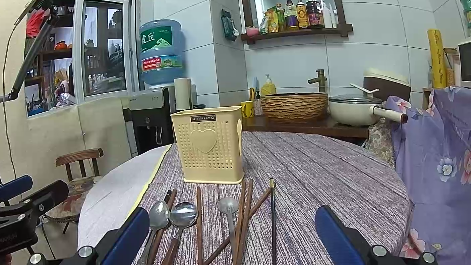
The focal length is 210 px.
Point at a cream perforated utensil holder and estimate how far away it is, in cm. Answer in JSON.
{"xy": [211, 147], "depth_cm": 40.9}
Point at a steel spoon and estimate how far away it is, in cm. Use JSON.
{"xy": [159, 219], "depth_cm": 28.3}
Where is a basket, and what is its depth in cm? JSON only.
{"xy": [294, 105], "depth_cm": 93.0}
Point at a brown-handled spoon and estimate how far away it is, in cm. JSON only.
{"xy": [184, 215], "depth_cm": 29.4}
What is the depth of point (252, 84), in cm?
143.3
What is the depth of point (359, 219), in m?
0.252
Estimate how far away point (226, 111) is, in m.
0.378
